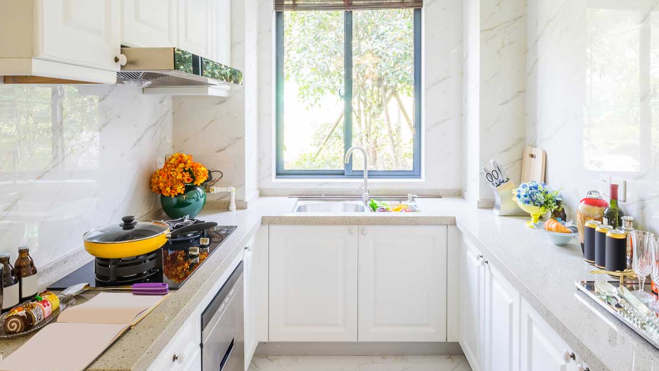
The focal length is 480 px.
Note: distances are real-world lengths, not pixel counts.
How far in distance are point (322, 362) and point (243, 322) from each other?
2.30 ft

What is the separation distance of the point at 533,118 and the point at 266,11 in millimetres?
1952

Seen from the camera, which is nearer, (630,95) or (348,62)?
(630,95)

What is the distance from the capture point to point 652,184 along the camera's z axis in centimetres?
177

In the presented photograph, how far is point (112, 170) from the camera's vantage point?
2288 mm

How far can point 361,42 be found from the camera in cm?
357

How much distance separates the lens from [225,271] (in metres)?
2.01

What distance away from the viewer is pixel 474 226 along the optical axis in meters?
2.51

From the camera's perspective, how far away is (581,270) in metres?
1.78

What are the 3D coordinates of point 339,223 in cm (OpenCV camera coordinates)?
(6, 21, 274)

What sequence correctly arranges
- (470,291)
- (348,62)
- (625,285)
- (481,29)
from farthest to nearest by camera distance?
(348,62) > (481,29) > (470,291) > (625,285)

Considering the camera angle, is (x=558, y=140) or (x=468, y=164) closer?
(x=558, y=140)

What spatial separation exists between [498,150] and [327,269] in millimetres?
1323

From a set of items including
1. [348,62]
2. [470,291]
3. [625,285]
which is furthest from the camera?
[348,62]

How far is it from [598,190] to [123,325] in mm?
2011

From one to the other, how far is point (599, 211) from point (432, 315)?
45.2 inches

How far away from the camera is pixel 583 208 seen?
2046 mm

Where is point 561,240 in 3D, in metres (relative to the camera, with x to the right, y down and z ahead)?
(1.01, 0.24, 2.08)

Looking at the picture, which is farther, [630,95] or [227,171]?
[227,171]

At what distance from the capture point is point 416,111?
3565mm

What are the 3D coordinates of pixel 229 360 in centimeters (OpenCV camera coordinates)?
(-43, 75, 209)

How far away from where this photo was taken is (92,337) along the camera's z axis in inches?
50.4

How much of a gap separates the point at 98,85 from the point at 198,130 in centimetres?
100
